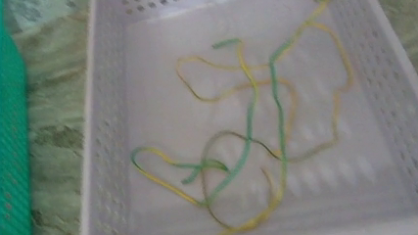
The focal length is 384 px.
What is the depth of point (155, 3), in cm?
46.6
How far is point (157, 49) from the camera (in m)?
0.457
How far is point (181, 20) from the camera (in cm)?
46.9
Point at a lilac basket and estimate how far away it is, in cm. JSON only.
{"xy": [106, 122], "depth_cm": 36.4}
